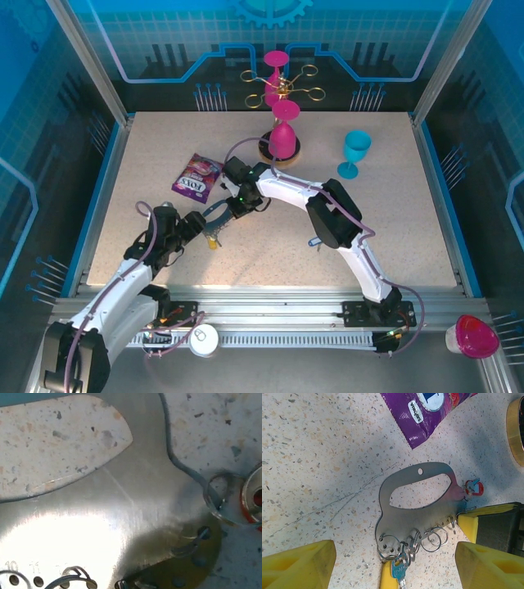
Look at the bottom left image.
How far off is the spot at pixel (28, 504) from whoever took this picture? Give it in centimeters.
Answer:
Around 9.9 centimeters.
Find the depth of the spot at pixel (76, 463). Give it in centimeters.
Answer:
About 9.2 centimeters from the camera.
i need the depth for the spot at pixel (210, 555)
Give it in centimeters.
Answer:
It's roughly 8.8 centimeters from the lens.
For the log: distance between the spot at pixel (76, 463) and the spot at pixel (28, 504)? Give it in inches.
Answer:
Best guess: 0.9 inches.
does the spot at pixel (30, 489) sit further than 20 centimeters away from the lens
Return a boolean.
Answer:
false
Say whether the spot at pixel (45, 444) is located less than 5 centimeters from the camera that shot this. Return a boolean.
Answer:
false
